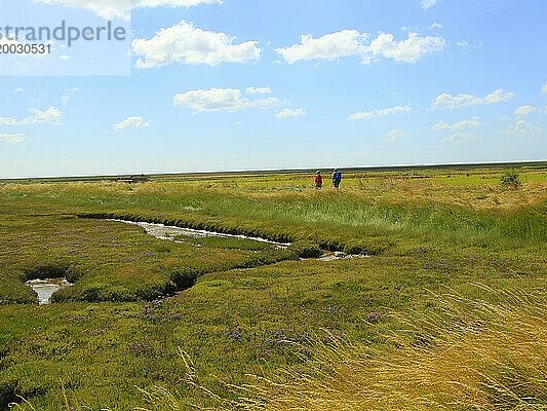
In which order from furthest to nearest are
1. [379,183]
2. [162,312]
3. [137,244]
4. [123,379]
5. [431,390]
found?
[379,183]
[137,244]
[162,312]
[123,379]
[431,390]

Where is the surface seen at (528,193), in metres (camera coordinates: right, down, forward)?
(12.99, -0.60, 28.03)

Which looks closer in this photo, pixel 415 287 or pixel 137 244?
pixel 415 287

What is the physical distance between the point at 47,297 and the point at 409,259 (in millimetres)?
12660

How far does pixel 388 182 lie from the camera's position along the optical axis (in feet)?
237

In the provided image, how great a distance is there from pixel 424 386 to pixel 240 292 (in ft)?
35.5

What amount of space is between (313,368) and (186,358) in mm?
4211

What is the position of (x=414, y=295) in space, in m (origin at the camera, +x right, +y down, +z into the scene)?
(3.66, 2.34, 14.34)

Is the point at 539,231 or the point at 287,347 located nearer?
the point at 287,347

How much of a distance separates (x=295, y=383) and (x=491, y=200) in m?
31.1

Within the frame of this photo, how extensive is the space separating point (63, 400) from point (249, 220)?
28.7 meters

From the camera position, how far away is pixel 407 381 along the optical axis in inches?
212

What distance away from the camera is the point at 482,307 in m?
7.09

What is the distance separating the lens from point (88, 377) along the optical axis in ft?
31.7

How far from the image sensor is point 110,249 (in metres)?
26.7

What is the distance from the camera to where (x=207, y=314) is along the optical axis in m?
13.4

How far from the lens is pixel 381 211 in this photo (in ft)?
108

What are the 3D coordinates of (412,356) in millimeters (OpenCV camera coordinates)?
(1546, 1678, 6151)

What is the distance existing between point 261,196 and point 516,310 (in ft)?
141

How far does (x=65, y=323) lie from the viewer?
522 inches

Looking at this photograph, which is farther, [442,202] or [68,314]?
[442,202]

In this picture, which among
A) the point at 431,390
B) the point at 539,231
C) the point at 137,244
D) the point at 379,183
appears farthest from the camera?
the point at 379,183

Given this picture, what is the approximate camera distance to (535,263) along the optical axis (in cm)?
1844
